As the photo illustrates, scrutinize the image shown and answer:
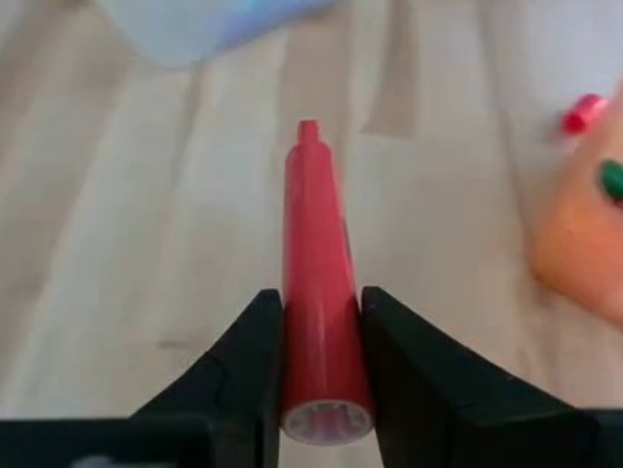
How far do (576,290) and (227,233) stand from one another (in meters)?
0.17

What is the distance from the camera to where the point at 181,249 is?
23.3 cm

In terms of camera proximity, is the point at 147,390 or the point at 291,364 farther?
the point at 147,390

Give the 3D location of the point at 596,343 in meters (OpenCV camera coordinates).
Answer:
(0.138, 0.053, 0.245)

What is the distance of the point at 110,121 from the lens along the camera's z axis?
26.4 cm

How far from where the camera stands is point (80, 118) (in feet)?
0.86

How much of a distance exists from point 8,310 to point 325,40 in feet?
0.81

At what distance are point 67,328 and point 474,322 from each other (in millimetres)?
186

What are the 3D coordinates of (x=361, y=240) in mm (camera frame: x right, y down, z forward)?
(25, 3, 252)

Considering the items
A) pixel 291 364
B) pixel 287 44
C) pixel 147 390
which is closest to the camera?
pixel 291 364

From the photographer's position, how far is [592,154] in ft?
0.77

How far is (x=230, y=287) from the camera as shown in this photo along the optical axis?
227mm

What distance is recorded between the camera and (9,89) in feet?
0.87

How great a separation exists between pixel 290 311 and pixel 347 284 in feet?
0.05

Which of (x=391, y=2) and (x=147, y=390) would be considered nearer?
(x=147, y=390)

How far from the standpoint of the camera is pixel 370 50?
1.085 feet

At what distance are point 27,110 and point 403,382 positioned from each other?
0.26 metres

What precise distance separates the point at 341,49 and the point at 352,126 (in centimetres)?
6.8

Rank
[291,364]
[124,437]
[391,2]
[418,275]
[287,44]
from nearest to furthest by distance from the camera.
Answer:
1. [124,437]
2. [291,364]
3. [418,275]
4. [287,44]
5. [391,2]

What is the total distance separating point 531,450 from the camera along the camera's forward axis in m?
0.05

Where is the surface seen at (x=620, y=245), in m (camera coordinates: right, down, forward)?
(0.128, 0.005, 0.210)

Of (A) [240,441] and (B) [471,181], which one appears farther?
(B) [471,181]

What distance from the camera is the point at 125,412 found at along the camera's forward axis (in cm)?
19.1
